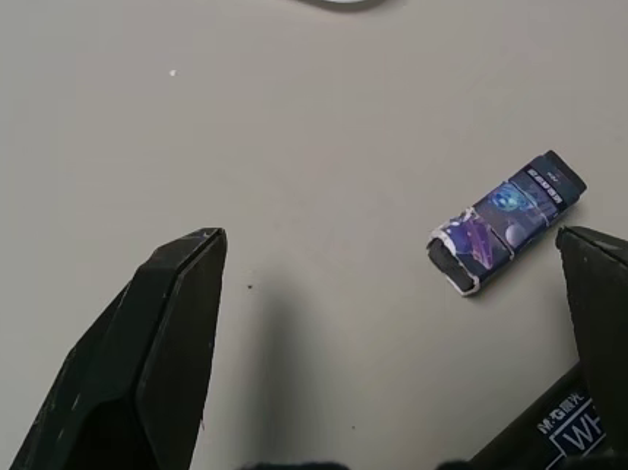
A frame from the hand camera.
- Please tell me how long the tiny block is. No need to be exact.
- Around 4 centimeters.
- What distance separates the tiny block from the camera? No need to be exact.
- Around 15 centimeters.
